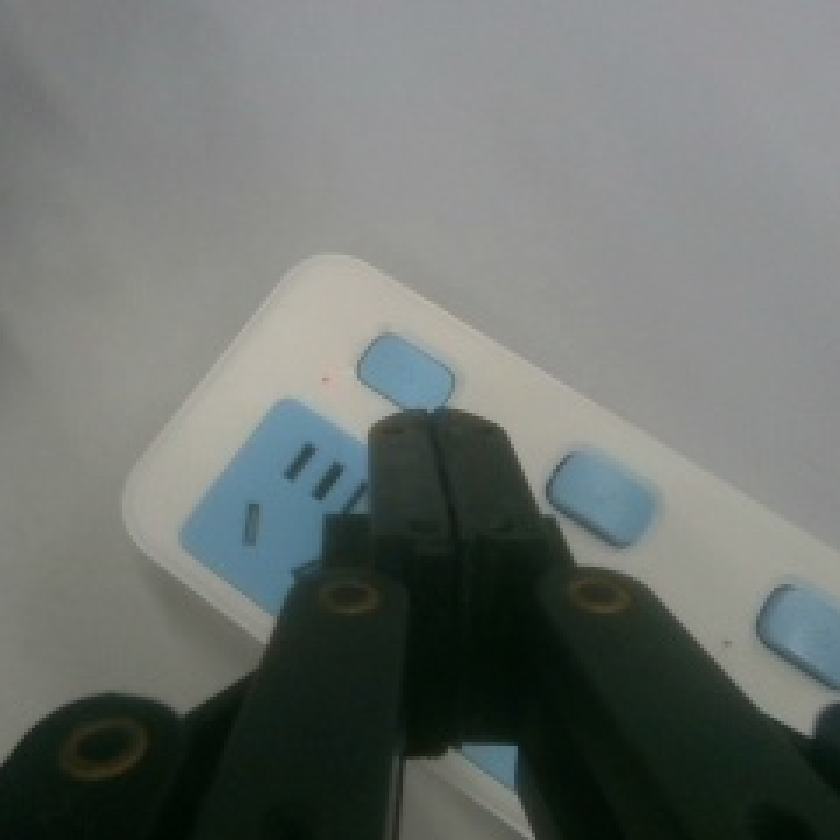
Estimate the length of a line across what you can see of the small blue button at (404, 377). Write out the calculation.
True span: about 1.2 cm
Opposite edges: (390, 400), (423, 351)
Apparent span = sqrt((423 - 390)^2 + (400 - 351)^2) = 59 px
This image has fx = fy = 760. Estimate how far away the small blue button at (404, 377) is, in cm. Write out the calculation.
Distance = focal length * true span / apparent span = 760 * 1.2 / 59 = 15.5 cm
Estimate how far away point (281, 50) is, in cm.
20.0
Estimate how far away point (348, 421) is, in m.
0.143
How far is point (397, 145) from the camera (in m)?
0.192
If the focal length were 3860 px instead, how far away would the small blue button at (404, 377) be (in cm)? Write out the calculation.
Distance = focal length * true span / apparent span = 3860 * 1.2 / 59 = 78.5 cm
